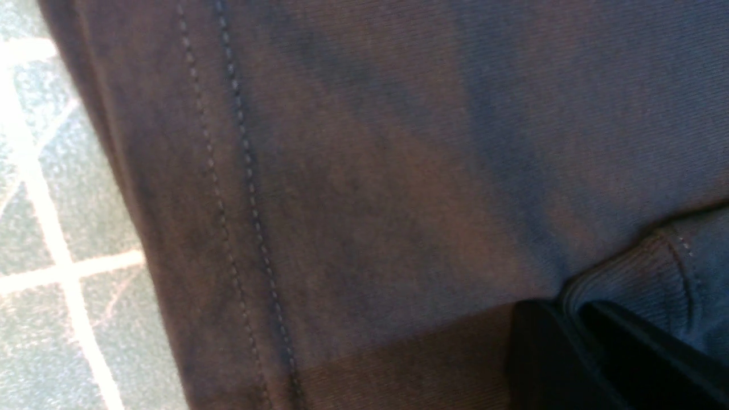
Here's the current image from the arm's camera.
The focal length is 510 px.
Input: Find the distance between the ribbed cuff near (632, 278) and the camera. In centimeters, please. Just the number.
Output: 10.8
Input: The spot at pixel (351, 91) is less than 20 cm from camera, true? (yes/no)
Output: yes
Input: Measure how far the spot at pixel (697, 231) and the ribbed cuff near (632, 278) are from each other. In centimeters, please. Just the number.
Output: 1.8
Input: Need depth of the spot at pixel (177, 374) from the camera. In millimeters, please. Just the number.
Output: 104
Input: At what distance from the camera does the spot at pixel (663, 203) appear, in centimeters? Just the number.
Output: 11.0
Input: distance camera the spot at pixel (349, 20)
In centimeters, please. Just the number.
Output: 9.2
